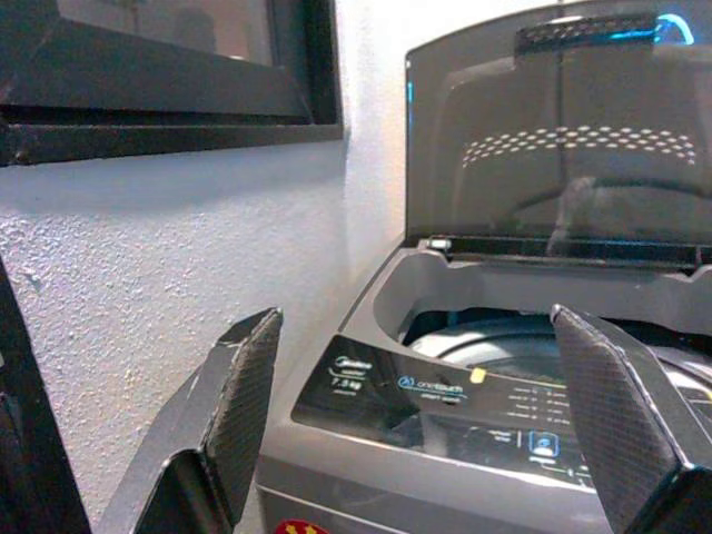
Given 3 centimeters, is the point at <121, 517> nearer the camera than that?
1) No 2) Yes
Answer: 1
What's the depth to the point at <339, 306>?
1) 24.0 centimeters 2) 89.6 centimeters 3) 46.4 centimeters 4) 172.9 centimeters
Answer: 3
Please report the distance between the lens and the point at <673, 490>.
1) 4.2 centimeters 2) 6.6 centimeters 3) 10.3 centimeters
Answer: 2
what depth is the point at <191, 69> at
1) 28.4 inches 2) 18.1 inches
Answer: 2
